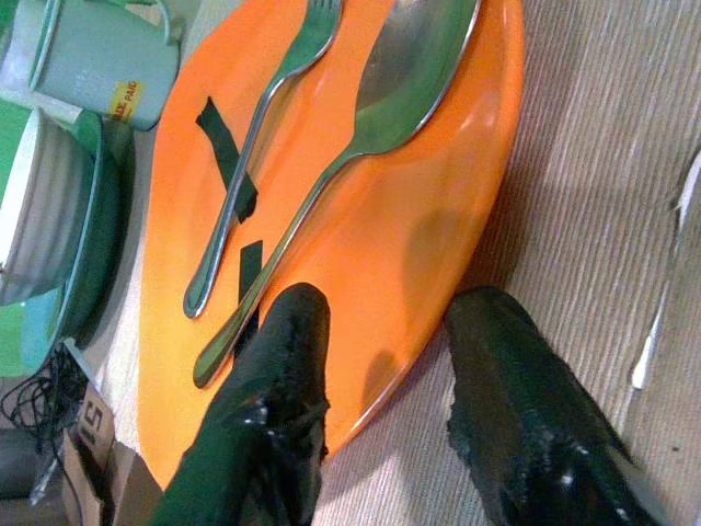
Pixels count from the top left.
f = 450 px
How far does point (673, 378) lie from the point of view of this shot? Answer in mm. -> approximately 77 mm
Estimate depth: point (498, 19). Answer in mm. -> approximately 99 mm
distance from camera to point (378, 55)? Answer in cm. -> approximately 13.5 cm
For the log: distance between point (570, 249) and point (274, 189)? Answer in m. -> approximately 0.126 m
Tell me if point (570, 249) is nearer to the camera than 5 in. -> yes
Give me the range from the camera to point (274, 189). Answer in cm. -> approximately 18.7 cm
